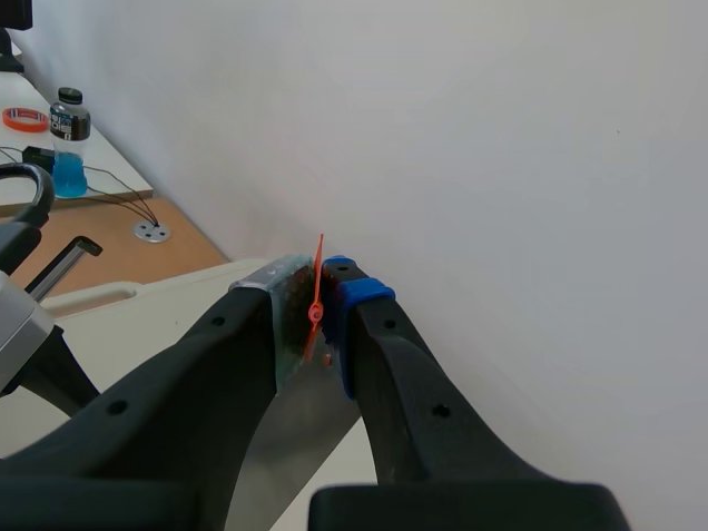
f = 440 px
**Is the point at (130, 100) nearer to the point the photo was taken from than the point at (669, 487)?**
no

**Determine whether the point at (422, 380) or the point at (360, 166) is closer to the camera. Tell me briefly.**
Should be the point at (422, 380).

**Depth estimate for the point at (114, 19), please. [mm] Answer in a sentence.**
The camera is 1012 millimetres from the point at (114, 19).

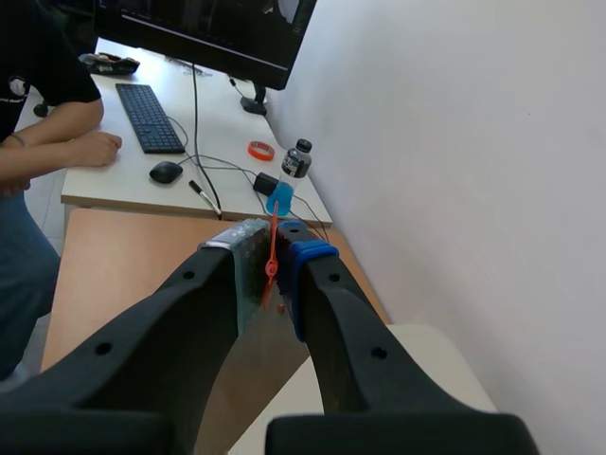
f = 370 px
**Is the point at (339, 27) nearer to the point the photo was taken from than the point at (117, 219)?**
no

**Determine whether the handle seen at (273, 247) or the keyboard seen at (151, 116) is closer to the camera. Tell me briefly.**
Should be the handle.

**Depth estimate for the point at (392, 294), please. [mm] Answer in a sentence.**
The camera is 909 millimetres from the point at (392, 294).

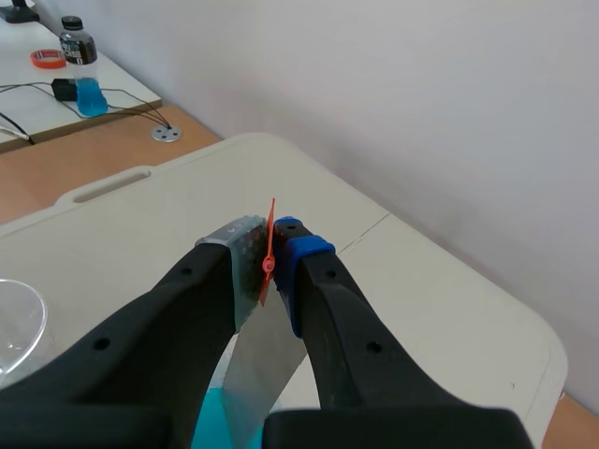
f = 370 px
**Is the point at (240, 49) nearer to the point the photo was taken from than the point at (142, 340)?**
no

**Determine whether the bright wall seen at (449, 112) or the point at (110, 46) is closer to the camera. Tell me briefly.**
Should be the bright wall seen at (449, 112).

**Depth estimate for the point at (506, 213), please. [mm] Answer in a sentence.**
The camera is 567 millimetres from the point at (506, 213).

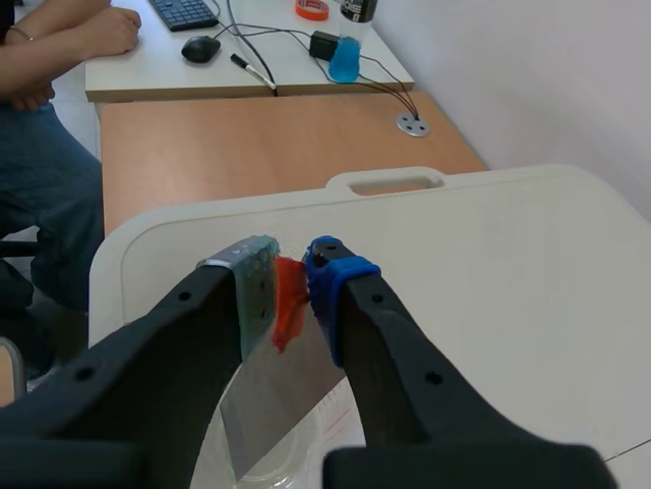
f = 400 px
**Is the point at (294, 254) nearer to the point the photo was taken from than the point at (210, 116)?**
yes

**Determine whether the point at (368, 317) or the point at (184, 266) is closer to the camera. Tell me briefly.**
Should be the point at (368, 317).

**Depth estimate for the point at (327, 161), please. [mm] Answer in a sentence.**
The camera is 719 millimetres from the point at (327, 161).

